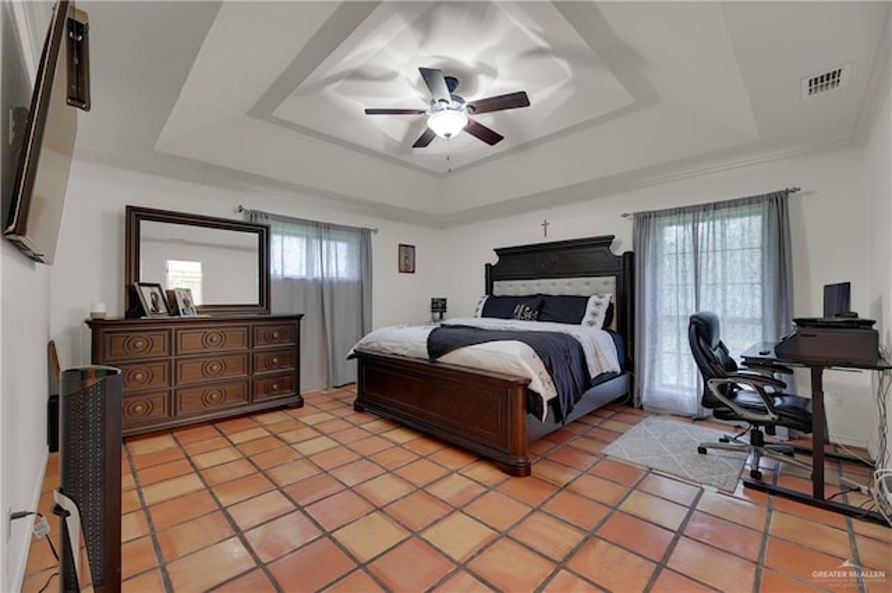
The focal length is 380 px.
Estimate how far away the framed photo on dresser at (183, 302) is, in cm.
358.6
